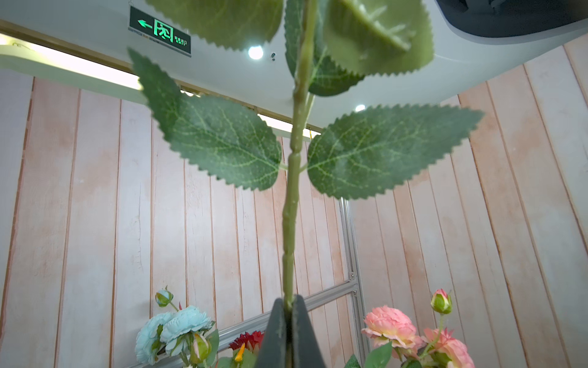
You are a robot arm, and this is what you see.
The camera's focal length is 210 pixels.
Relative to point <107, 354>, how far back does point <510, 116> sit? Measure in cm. 13.4 centimeters
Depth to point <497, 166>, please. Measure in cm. 55.1 centimeters
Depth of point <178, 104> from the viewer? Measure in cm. 6.4 centimeters
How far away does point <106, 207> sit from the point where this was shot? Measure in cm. 45.1 centimeters
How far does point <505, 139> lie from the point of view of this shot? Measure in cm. 54.2 centimeters
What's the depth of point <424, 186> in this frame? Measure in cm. 68.0 centimeters
